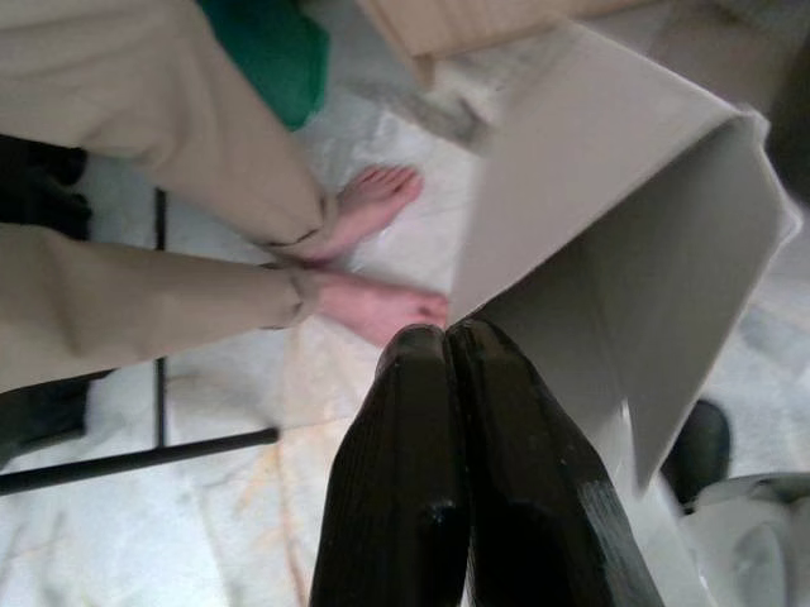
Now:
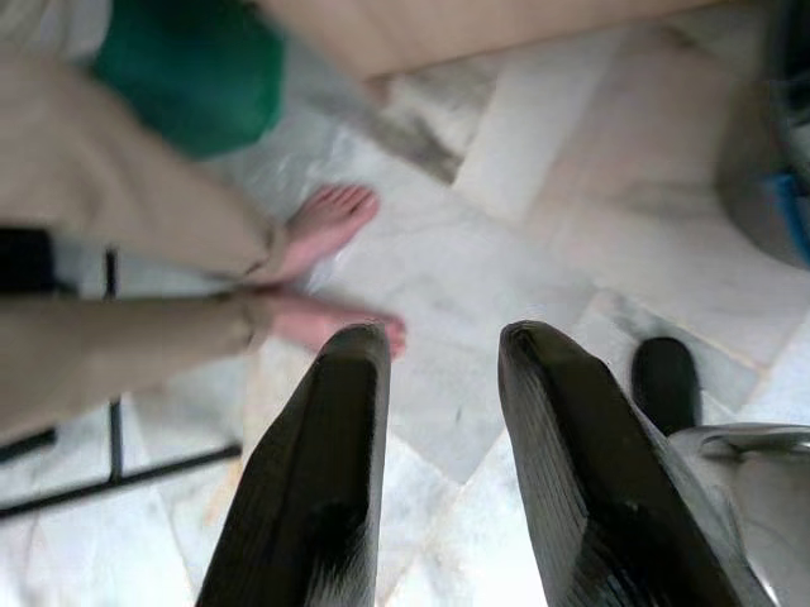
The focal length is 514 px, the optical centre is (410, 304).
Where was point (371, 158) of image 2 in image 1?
[415, 139]
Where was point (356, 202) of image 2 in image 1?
[401, 181]
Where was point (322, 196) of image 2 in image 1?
[367, 175]
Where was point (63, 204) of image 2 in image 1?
[157, 129]
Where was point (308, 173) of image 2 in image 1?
[352, 155]
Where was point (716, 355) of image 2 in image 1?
[772, 321]
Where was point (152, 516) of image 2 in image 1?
[184, 504]
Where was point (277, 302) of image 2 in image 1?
[323, 276]
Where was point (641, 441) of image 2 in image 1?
on the gripper
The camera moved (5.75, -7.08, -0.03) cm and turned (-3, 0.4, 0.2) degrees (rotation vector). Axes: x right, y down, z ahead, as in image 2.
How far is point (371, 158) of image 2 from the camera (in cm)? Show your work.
Match in image 1: (415, 139)
Lens distortion: small
Corrected for the turn = (415, 139) rotated by (3, -0.4, -0.2) degrees = (411, 109)
Shift in y = 109 - 158 = -49 px
Pixels from centre = 109 - 304 = -195 px
Depth = (focal length × move down - pixels from centre × move ahead) / shift = (514 × (-7.08) - (-195) × (-0.03)) / (-49) = (-3639.12 - 5.85) / (-49) = -3644.97 / (-49) = 74.4 cm
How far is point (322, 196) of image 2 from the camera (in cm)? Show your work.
Match in image 1: (367, 175)
Lens distortion: small
Corrected for the turn = (367, 175) rotated by (3, -0.4, -0.2) degrees = (362, 146)
Shift in y = 146 - 196 = -50 px
Pixels from centre = 146 - 304 = -158 px
Depth = (focal length × move down - pixels from centre × move ahead) / shift = (514 × (-7.08) - (-158) × (-0.03)) / (-50) = (-3639.12 - 4.74) / (-50) = -3643.86 / (-50) = 72.9 cm
